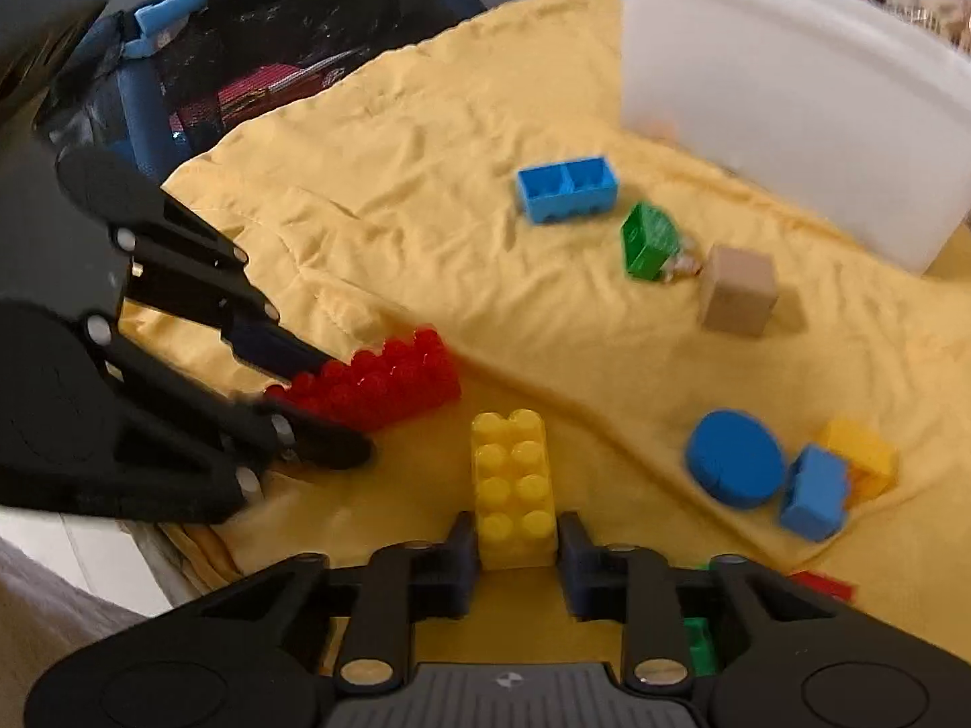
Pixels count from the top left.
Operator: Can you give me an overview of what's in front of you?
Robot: A wrinkled yellow cloth is spread out with colourful toy bricks and small blocks scattered over it. A white container stands at the upper right, and a second black gripper reaches in from the left. My own black gripper fingers are at the bottom of the view, on either side of a studded brick.
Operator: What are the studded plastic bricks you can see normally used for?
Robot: They are toys that snap together to build things.
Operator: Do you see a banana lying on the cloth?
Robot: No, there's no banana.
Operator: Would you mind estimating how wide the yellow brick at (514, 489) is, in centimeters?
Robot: ~2.2 centimetres
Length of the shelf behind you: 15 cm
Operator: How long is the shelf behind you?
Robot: 15 cm
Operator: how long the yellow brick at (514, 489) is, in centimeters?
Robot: ~4.6 centimetres
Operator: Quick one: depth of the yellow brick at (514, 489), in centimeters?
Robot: ~13.9 centimetres
